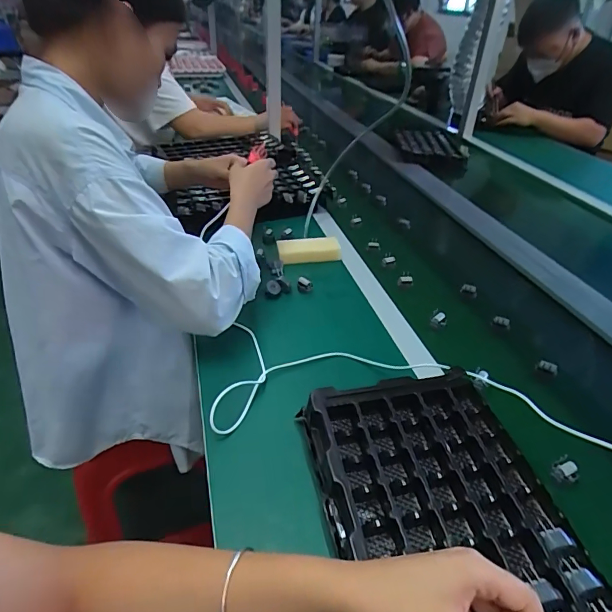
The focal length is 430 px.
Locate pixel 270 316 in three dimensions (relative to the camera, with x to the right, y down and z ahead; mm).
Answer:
(-57, 17, 697)

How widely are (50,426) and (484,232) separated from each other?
4.151ft

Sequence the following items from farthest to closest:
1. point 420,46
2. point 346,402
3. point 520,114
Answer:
point 420,46
point 520,114
point 346,402

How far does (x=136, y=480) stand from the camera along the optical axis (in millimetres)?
844

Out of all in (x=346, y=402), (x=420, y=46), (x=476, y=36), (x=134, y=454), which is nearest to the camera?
(x=346, y=402)

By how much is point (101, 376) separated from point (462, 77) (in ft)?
4.786

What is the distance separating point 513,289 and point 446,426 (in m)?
1.080

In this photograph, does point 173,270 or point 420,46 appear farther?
point 420,46

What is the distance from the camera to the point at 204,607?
1.044 feet

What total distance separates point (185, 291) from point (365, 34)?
2.414 metres

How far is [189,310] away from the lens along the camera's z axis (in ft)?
1.845

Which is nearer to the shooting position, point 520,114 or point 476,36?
point 476,36

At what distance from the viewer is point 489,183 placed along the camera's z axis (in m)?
1.785

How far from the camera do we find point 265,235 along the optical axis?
87.7 centimetres

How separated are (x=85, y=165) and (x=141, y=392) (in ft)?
1.163

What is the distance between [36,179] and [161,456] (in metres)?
0.554

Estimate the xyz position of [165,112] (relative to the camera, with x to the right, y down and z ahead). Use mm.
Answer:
(-418, -576, 1274)

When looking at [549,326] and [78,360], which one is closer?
[78,360]

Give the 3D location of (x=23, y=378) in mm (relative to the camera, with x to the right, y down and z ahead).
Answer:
(-436, 112, 663)

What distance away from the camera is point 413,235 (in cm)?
152.2

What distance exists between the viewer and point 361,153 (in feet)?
3.839

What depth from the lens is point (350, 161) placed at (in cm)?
118.9

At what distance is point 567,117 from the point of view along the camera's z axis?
1.463 meters
